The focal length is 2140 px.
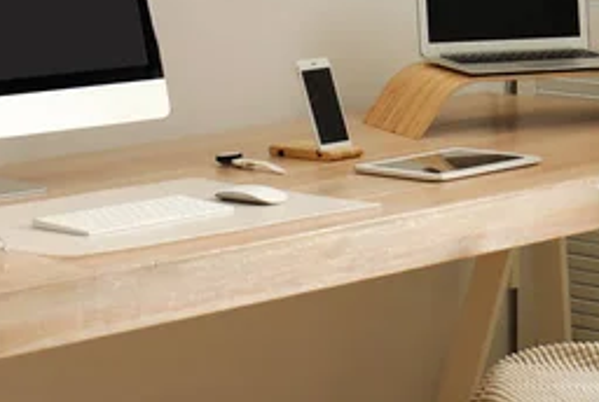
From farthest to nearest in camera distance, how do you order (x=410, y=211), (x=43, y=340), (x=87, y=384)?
1. (x=87, y=384)
2. (x=410, y=211)
3. (x=43, y=340)

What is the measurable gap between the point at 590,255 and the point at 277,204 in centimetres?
140

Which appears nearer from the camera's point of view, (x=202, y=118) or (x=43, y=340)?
(x=43, y=340)

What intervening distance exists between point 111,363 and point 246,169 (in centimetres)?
47

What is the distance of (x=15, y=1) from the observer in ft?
9.68

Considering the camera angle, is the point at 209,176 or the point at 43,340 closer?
the point at 43,340

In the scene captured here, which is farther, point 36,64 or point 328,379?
point 328,379

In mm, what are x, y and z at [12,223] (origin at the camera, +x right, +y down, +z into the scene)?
(-370, 29, 2760)

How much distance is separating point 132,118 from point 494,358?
4.72 ft

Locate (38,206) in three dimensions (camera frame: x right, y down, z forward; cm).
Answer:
(-35, 1, 288)

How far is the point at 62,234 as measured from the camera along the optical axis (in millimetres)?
2688

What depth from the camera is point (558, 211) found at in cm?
314

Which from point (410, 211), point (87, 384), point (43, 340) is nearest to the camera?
point (43, 340)

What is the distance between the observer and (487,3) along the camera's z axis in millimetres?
3719

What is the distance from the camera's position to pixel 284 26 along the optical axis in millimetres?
3740

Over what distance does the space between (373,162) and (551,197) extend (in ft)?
0.96

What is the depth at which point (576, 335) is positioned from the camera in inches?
166

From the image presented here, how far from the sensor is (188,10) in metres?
3.55

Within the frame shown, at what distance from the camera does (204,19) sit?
3.58 m

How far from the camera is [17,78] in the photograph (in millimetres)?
2936

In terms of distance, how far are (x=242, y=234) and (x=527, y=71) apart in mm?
1007

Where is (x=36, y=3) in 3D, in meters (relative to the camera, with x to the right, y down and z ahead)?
(-0.37, -0.28, 2.97)

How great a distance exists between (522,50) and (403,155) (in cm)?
50
